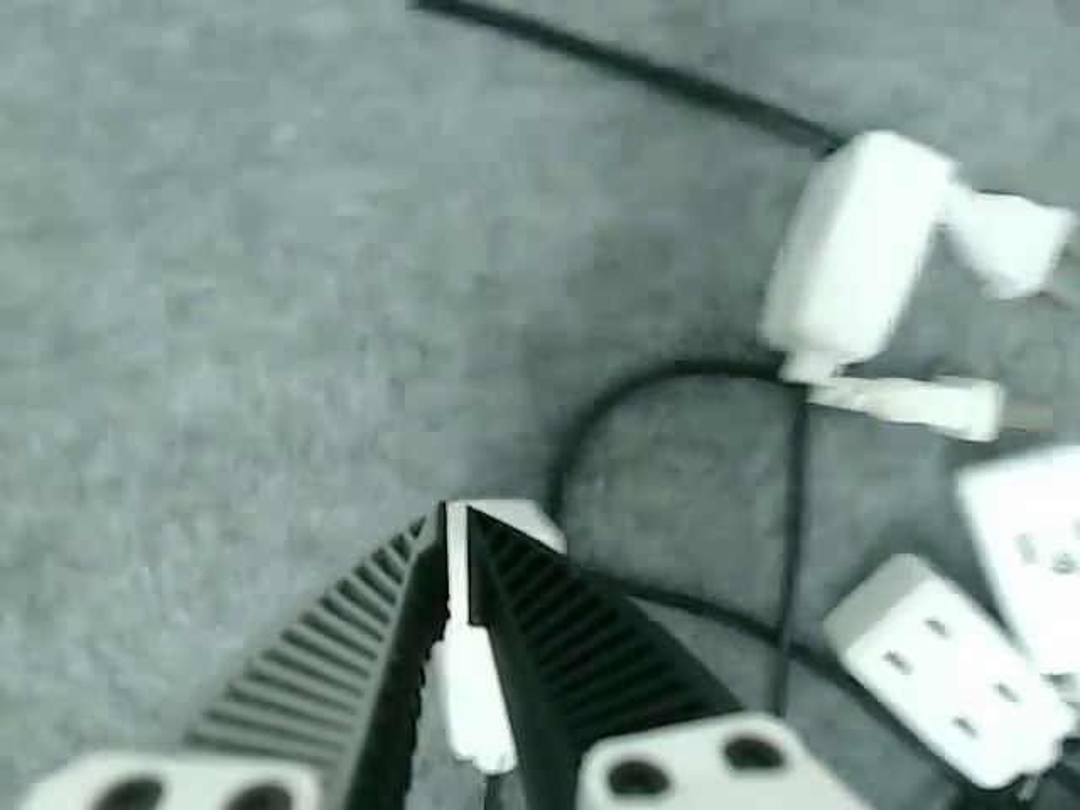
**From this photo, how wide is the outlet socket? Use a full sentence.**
Width-wise, the outlet socket comes in at 3.1 centimeters.

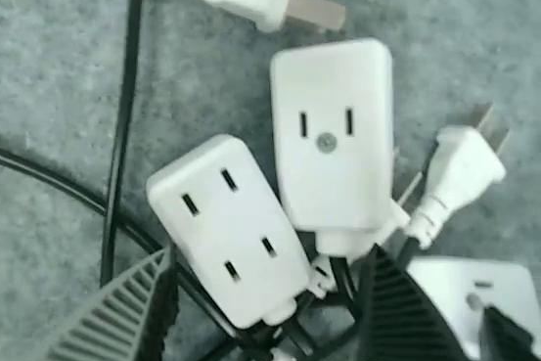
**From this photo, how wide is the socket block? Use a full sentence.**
Width-wise, the socket block comes in at 3.0 centimeters.

